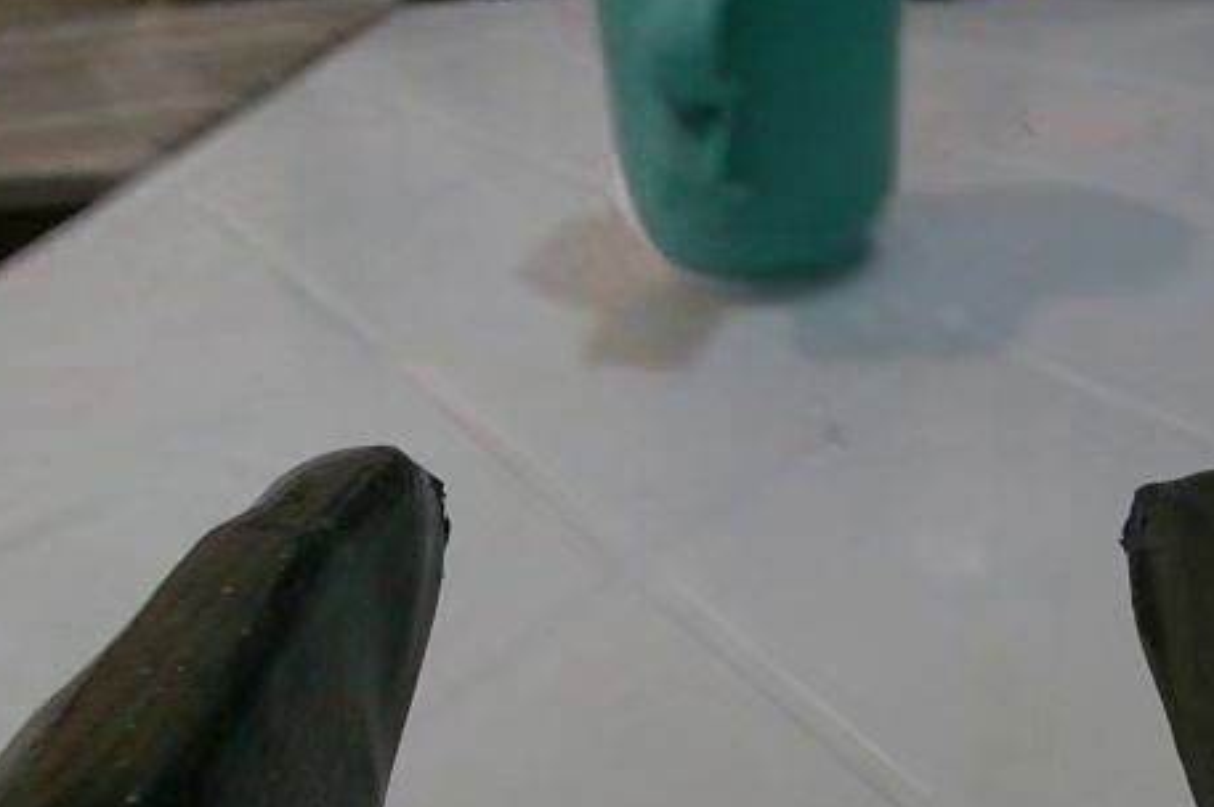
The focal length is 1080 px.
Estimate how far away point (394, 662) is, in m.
0.090
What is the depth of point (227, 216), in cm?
39.0
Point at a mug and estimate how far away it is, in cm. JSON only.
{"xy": [747, 70], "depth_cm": 24.1}
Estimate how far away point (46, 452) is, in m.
0.255
